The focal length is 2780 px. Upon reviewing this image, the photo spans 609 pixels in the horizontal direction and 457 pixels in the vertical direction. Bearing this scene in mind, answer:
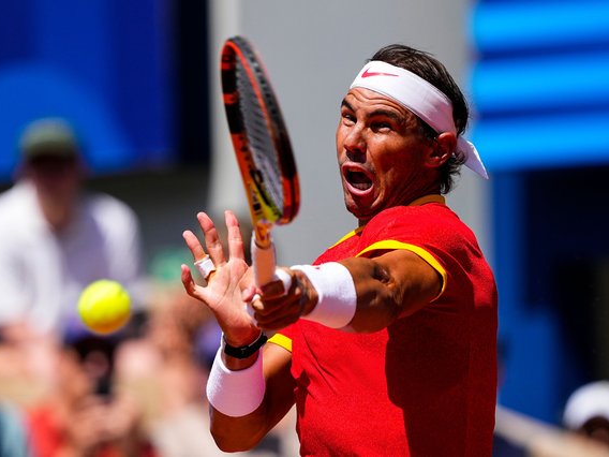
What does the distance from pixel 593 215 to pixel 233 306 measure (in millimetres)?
10309

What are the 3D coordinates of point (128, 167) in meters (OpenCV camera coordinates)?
(-1.26, -0.43, 19.83)

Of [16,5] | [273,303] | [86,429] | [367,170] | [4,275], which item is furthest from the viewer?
[16,5]

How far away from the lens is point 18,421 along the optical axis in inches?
493

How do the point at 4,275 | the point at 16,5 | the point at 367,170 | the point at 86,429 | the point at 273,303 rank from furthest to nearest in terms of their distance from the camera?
1. the point at 16,5
2. the point at 4,275
3. the point at 86,429
4. the point at 367,170
5. the point at 273,303

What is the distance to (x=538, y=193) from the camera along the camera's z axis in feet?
54.7

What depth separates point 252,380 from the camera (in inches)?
262

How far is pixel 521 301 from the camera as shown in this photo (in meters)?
16.6

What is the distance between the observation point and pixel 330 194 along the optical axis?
1511 cm

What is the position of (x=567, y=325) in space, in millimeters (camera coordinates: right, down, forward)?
(1573, 580, 16627)

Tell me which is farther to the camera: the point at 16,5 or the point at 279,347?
the point at 16,5

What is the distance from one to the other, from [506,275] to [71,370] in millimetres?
4570

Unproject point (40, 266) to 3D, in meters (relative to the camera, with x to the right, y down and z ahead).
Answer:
(-1.44, 0.21, 15.14)

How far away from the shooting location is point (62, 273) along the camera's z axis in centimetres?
1508

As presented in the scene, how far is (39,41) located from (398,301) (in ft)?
48.4

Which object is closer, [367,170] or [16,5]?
[367,170]

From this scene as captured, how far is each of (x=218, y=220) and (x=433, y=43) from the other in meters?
1.60

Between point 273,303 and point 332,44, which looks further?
point 332,44

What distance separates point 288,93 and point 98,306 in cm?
904

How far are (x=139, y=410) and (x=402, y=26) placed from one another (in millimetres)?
3430

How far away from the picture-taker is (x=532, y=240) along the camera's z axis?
16658mm

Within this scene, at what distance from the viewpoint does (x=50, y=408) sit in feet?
42.0

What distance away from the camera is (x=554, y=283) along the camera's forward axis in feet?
54.9
